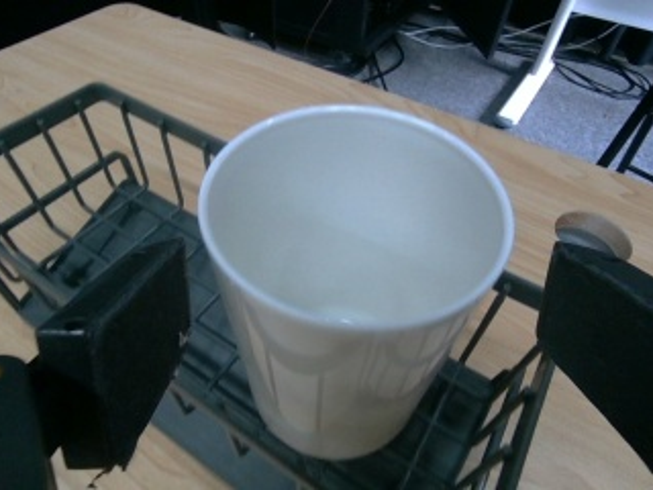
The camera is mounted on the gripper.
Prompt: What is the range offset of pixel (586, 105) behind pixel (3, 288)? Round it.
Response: 131 centimeters

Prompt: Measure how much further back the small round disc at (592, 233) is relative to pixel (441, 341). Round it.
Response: 22 centimeters

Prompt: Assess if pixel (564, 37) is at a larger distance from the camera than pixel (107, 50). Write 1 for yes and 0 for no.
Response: 1

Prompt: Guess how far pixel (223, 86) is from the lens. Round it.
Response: 41 centimeters

